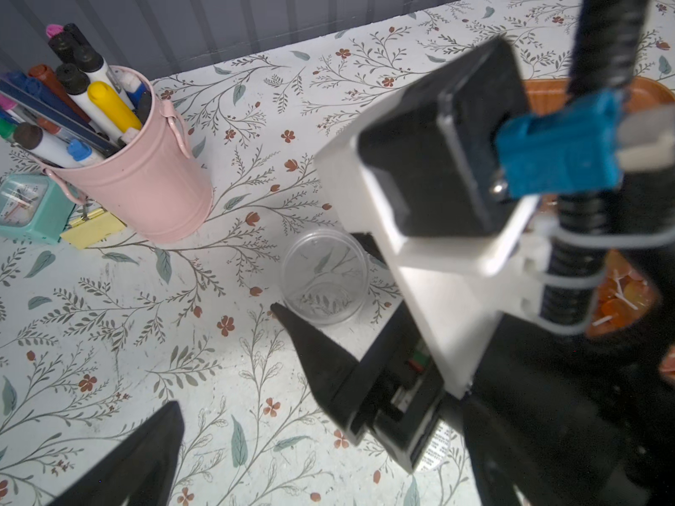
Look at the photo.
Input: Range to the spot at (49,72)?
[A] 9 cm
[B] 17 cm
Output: [B]
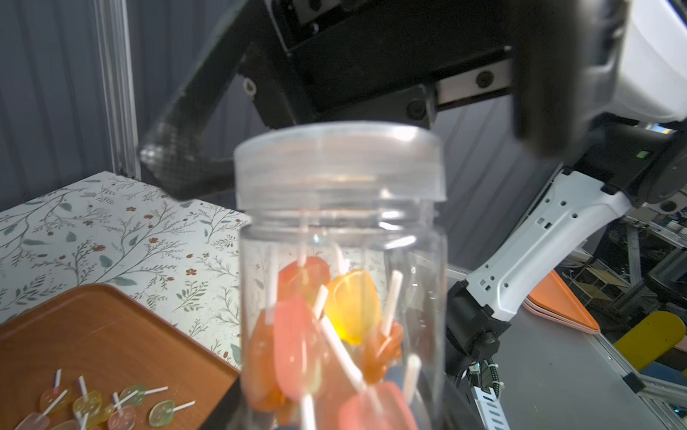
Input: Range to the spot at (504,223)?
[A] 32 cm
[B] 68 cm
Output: [B]
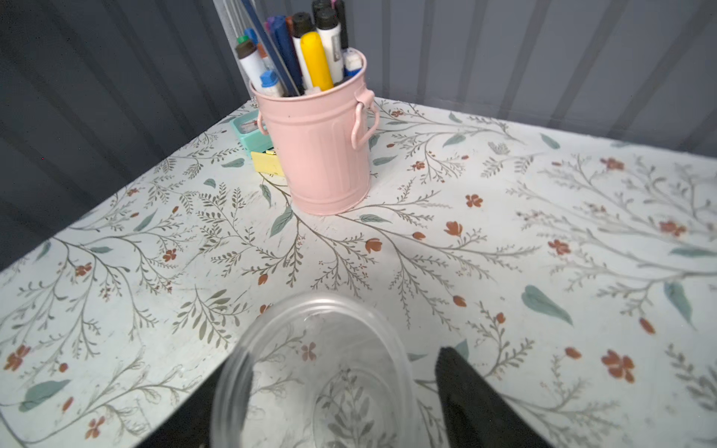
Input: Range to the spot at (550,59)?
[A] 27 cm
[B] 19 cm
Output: [A]
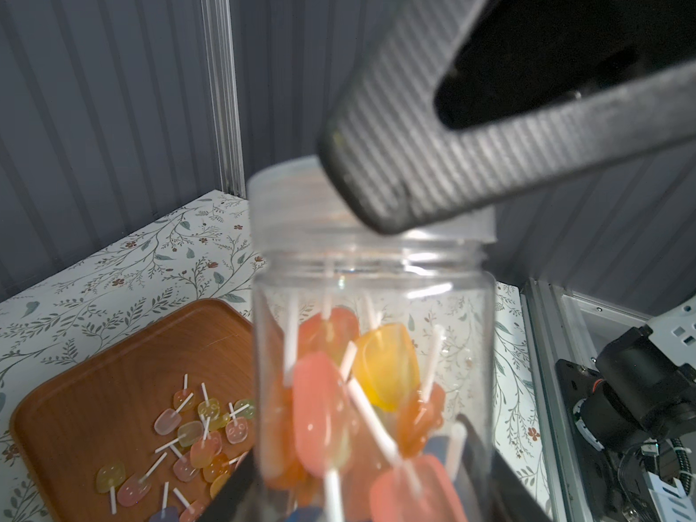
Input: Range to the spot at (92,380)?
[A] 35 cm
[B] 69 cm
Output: [A]
